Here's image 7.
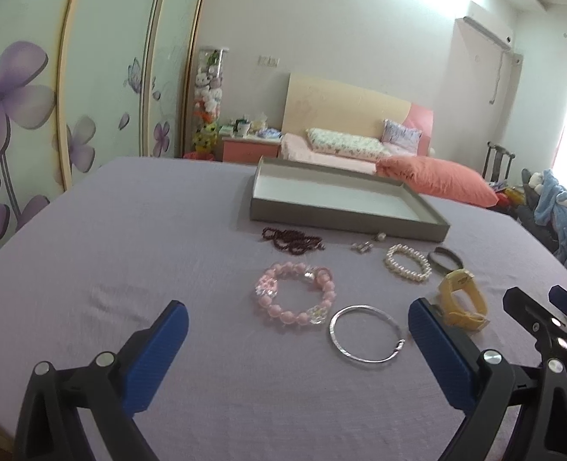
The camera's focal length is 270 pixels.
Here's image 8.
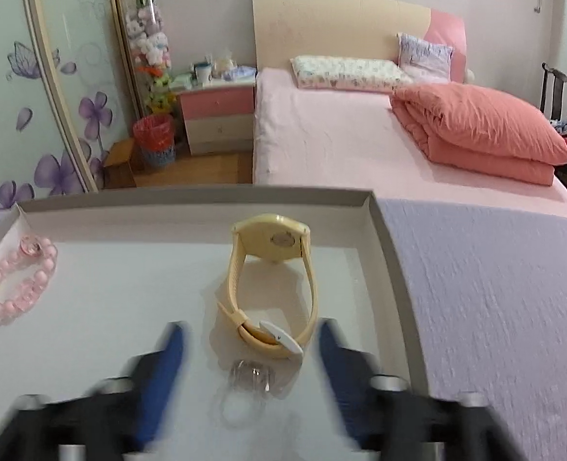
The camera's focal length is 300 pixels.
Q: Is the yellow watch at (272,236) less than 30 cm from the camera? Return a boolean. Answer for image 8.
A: True
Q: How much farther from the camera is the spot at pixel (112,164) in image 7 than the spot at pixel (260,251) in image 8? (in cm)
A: 30.3
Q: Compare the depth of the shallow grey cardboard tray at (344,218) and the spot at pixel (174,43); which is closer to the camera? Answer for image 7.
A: shallow grey cardboard tray at (344,218)
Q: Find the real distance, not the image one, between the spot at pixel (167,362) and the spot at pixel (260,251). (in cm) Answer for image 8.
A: 10.3
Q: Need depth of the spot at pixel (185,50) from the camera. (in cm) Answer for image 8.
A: 165.9
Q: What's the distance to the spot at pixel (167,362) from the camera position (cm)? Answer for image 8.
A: 8.9
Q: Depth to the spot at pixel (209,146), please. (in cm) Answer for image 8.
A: 179.7
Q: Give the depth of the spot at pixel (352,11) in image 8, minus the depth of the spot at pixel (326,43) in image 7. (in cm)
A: -39.1
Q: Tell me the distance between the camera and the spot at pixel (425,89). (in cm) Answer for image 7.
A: 210.4
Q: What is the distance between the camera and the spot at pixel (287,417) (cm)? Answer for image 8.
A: 12.5
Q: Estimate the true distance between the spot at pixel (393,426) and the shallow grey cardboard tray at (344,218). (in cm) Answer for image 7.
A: 27.6
